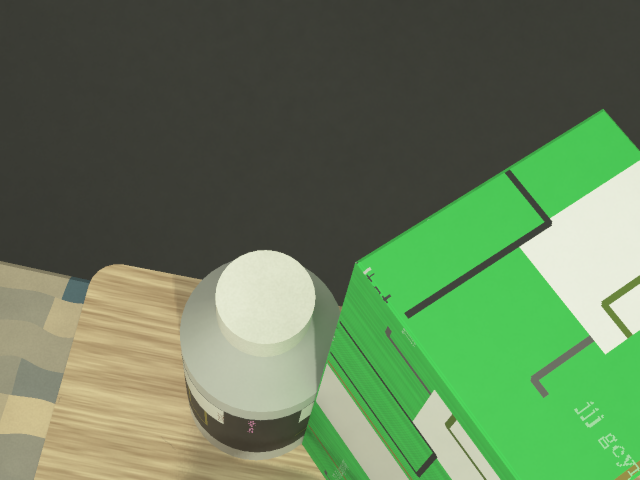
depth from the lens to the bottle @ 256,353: 32 cm.
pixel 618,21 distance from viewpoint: 133 cm.
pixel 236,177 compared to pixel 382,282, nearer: Pixel 382,282.
